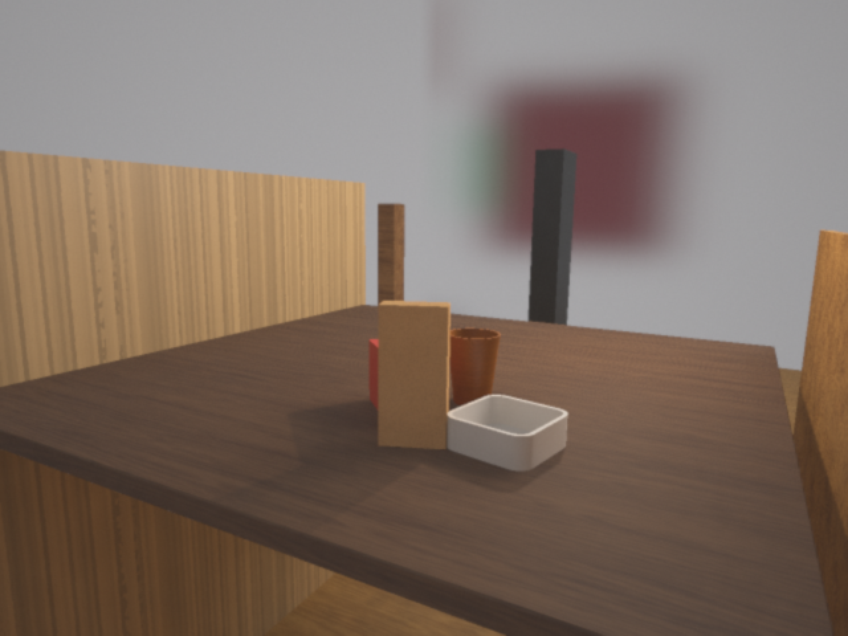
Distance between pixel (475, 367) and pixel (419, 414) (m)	0.181
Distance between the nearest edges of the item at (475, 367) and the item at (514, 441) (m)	0.069
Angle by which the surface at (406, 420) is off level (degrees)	90
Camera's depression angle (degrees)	10
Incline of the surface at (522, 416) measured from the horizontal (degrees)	90
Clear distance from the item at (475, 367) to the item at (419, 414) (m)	0.128
